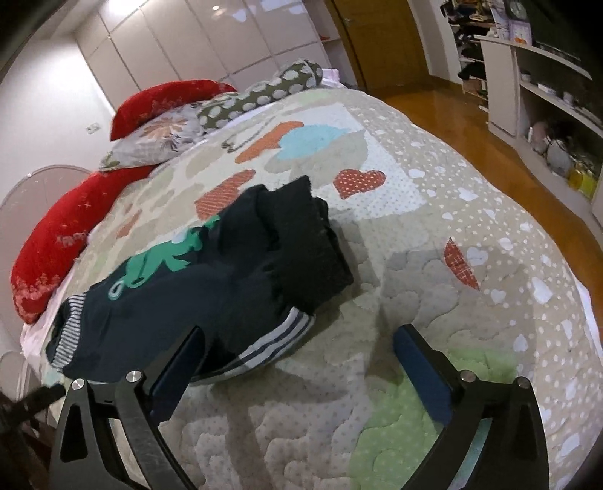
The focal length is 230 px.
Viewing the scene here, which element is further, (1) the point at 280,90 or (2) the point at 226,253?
(1) the point at 280,90

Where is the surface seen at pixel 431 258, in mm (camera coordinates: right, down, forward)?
(76, -1, 116)

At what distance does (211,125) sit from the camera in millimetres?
610

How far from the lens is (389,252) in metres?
0.130

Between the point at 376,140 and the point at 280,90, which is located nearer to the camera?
the point at 376,140

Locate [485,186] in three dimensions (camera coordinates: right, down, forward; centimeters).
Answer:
(15.8, -6.2, 14.0)

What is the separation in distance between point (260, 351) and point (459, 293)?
0.103 m

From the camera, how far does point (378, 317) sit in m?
0.109

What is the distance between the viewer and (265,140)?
1.065 ft

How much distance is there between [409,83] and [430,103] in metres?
0.810

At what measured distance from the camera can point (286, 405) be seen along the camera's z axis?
0.097m

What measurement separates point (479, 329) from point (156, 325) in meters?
0.202

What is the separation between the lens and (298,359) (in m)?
0.111

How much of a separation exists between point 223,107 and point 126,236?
48.3 cm

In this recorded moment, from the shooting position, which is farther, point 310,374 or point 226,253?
point 226,253

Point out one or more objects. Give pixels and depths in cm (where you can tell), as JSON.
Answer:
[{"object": "wooden door", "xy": [381, 42]}, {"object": "dotted cushion", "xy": [271, 91], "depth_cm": 54.0}, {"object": "wooden floor", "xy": [464, 117], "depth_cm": 118.3}, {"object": "quilt", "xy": [433, 241], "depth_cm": 12.2}, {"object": "flowered pillow", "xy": [158, 136], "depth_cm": 60.8}]

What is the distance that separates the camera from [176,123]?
0.657 metres

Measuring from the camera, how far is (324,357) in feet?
0.351
